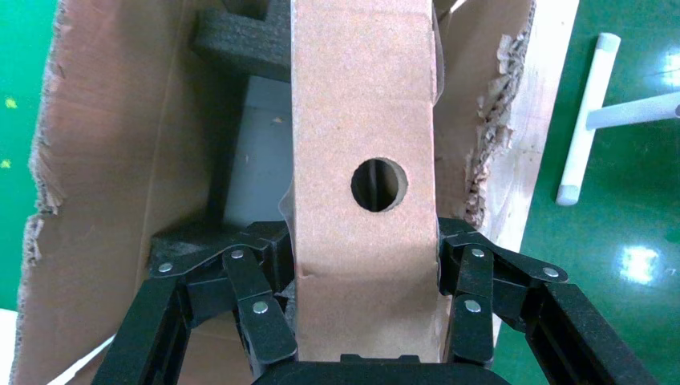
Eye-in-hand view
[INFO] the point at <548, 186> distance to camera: 1.3 m.
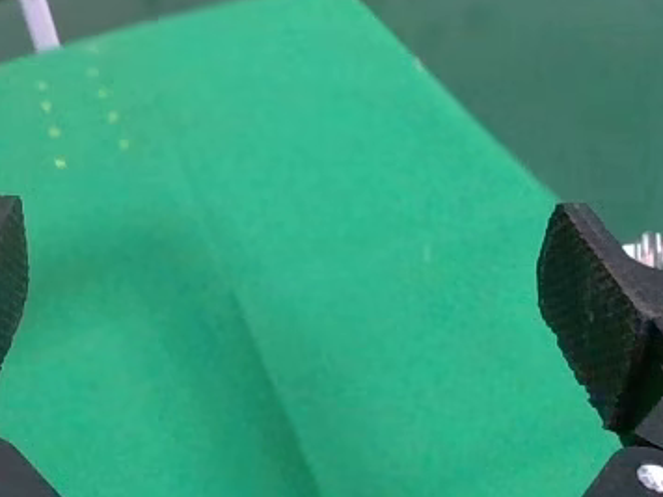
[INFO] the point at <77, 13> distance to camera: 2.2 m.
